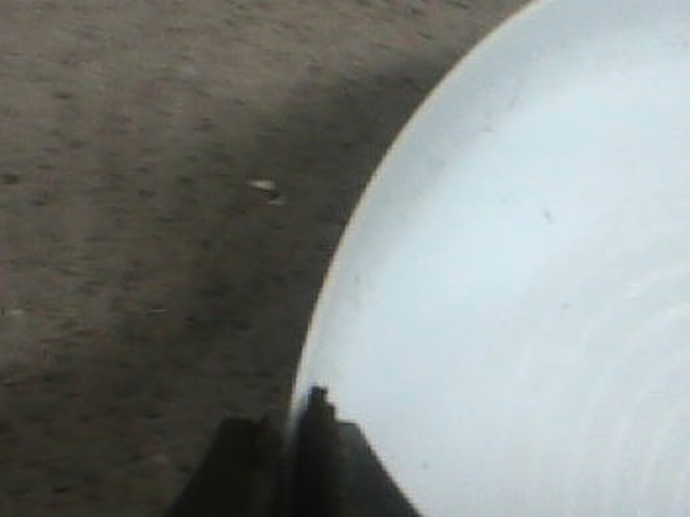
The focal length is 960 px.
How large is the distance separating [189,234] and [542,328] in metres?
0.10

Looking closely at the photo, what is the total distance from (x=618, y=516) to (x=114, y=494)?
0.350ft

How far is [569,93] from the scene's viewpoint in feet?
0.56

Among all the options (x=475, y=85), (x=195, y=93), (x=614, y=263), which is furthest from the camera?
(x=195, y=93)

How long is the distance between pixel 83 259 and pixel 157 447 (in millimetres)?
47

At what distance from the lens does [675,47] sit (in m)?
0.18

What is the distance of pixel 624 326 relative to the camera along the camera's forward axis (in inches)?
6.95

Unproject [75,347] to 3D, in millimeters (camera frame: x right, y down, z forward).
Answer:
(-62, 20, 217)

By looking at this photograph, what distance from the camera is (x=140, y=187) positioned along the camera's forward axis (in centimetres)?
23.3

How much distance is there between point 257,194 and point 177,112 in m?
0.03

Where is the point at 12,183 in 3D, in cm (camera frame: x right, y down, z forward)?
(-7.8, -1.8, 22.3)

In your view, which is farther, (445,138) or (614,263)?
(614,263)

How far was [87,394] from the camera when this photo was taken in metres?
0.21

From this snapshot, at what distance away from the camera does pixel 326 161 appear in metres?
0.25

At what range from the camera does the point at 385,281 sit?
0.511 feet

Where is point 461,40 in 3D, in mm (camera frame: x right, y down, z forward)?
(33, -62, 274)

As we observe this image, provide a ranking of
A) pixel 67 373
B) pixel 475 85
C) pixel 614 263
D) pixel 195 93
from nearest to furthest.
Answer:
pixel 475 85, pixel 614 263, pixel 67 373, pixel 195 93

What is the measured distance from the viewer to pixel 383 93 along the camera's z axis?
0.858 ft

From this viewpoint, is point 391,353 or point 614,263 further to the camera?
point 614,263

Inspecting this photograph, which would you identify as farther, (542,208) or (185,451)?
(185,451)

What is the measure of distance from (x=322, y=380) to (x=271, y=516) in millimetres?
47

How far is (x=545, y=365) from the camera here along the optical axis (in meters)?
0.17

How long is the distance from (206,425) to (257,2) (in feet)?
0.37
